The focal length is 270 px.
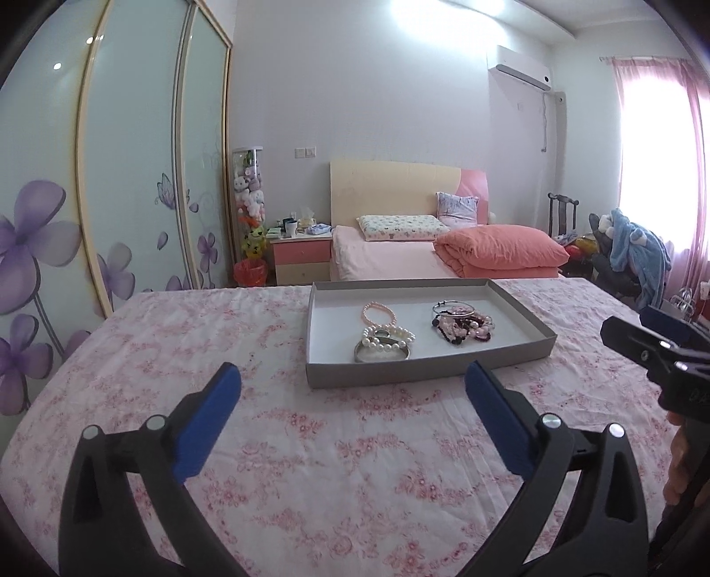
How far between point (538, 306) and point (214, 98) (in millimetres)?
2321

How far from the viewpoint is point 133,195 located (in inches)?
32.74

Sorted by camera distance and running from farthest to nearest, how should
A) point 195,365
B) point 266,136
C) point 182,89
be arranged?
point 266,136
point 182,89
point 195,365

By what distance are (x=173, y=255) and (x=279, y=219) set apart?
1137 millimetres

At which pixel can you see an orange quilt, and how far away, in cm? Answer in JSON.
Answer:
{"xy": [497, 247], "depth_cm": 121.9}

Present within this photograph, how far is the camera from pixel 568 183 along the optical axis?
2.20 m

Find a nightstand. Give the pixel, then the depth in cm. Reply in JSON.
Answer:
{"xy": [301, 256], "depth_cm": 202.9}

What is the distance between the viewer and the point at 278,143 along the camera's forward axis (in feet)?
6.47

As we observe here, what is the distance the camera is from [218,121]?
1.65 m

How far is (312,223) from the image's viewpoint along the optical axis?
2137 mm

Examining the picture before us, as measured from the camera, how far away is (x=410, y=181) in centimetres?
218.0

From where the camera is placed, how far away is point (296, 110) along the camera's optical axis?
1.88 m

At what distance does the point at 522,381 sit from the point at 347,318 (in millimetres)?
261

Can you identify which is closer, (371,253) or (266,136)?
(371,253)

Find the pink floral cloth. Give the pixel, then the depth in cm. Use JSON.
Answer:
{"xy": [310, 444], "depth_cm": 21.0}

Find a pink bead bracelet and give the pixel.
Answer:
(377, 311)

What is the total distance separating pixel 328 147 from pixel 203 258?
133.3 cm

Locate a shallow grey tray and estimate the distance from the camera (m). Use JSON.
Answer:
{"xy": [423, 368], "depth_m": 0.273}

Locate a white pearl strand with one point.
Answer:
(390,337)

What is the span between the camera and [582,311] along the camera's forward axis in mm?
409

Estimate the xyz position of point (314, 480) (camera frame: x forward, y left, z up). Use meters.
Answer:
(0.176, 0.032, -0.151)

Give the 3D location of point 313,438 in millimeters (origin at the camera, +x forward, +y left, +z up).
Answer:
(215, 37, -132)

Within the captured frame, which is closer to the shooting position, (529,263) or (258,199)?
(529,263)
